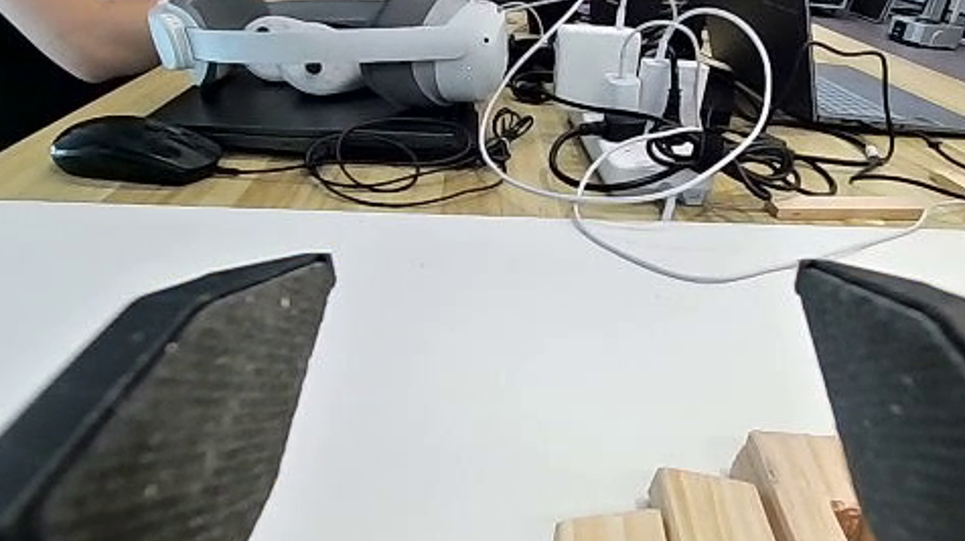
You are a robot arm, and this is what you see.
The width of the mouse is 4.7 cm.
